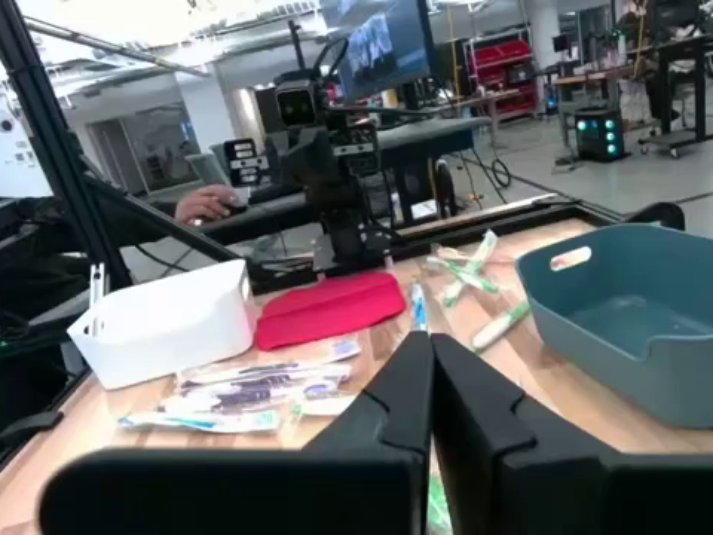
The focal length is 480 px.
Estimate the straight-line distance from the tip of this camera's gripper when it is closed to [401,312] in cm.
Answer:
47.7

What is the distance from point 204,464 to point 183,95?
17.969 feet

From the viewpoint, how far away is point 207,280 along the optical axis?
0.663 meters

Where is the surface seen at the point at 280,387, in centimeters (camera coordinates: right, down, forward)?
(-7.6, 12.0, 48.8)

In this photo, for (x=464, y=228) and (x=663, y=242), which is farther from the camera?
(x=464, y=228)

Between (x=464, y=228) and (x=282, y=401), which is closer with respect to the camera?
(x=282, y=401)

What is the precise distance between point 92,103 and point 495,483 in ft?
18.414

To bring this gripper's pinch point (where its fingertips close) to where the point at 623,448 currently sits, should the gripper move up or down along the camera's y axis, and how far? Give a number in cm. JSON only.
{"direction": "down", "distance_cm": 10.0}

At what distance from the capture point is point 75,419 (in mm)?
530

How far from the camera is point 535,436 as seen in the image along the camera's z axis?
0.060 metres

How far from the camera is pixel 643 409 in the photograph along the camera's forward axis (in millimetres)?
331

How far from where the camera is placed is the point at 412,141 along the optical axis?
1.139m

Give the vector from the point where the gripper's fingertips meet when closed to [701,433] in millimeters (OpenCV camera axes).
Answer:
(208, 89, 191)

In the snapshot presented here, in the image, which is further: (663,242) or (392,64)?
(392,64)

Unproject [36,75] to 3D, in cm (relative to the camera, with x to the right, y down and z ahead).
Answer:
(-42.4, -25.5, 66.1)

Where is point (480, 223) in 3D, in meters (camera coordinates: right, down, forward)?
(0.212, -0.075, 0.812)

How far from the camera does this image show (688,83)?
4.280 m

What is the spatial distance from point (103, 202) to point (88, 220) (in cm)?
4.1

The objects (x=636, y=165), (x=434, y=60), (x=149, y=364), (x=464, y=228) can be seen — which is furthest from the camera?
(x=636, y=165)

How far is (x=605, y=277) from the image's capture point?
46.6cm

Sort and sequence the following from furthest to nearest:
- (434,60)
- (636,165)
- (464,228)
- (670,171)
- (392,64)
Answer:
(636,165), (670,171), (392,64), (434,60), (464,228)

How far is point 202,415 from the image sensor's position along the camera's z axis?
472mm

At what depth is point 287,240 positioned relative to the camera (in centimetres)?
116.8

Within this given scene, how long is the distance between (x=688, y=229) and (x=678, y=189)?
791mm

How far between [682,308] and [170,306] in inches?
23.83

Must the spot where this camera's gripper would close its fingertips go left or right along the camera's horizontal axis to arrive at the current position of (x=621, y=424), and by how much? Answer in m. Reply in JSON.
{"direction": "right", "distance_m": 0.168}

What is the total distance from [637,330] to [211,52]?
5.239m
